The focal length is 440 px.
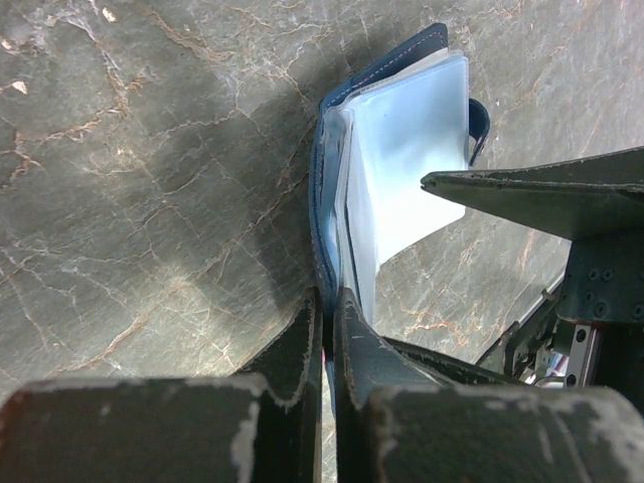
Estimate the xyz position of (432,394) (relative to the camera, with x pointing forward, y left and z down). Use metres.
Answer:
(0.034, -0.009, 0.012)

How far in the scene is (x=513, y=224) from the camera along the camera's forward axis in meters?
0.344

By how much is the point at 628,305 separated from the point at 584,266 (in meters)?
0.031

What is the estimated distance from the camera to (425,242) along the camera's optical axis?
0.265 meters

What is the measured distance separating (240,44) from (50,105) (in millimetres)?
64

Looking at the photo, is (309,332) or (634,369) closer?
(309,332)

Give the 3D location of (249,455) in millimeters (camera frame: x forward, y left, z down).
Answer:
(42, 7, 20)

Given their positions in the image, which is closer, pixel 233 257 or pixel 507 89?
pixel 233 257

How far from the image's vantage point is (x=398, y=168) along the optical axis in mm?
195

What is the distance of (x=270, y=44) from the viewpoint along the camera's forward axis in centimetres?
16.0

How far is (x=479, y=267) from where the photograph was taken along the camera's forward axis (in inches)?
12.77

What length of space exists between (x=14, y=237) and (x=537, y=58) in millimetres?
320

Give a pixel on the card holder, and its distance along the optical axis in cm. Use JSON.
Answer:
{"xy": [328, 201], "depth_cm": 13.7}

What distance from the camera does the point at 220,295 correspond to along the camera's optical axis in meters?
0.176

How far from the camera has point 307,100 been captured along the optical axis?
17.8cm

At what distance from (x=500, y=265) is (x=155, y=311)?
281mm

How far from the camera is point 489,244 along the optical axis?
326mm

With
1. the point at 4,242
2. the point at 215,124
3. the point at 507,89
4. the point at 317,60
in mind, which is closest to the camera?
the point at 4,242
